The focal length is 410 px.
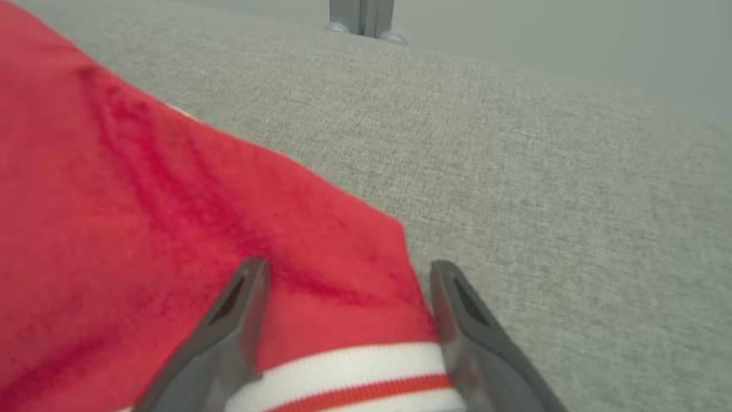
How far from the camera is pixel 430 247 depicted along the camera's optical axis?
4.79 inches

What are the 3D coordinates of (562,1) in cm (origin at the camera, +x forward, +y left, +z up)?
(43.8, -19.7, 20.6)

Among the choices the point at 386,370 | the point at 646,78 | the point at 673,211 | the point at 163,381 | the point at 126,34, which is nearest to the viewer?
the point at 163,381

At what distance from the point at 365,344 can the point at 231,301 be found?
1.24 inches

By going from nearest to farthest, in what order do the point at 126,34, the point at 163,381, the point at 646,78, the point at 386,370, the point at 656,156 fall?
the point at 163,381 < the point at 386,370 < the point at 656,156 < the point at 126,34 < the point at 646,78

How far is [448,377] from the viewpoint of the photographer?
0.285 ft

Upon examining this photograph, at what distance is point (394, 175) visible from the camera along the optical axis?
143mm

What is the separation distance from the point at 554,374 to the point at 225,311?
0.079 meters

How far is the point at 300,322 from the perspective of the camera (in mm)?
96

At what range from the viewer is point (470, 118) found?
176 millimetres

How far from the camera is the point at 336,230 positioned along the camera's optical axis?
0.108 meters

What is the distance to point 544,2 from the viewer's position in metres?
0.442

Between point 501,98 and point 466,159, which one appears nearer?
point 466,159

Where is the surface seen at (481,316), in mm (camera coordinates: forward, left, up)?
(86, -24, -23)

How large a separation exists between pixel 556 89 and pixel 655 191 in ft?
0.233

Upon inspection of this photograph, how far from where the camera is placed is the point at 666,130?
0.187 meters

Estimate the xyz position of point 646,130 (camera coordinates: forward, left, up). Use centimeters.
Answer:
(18.5, -12.0, 3.2)

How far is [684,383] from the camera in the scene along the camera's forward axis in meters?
0.101

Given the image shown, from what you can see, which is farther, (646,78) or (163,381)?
(646,78)

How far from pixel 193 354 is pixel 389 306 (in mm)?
48

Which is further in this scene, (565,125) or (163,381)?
(565,125)

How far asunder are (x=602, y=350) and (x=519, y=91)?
0.419 ft

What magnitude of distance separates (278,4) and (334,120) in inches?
16.48
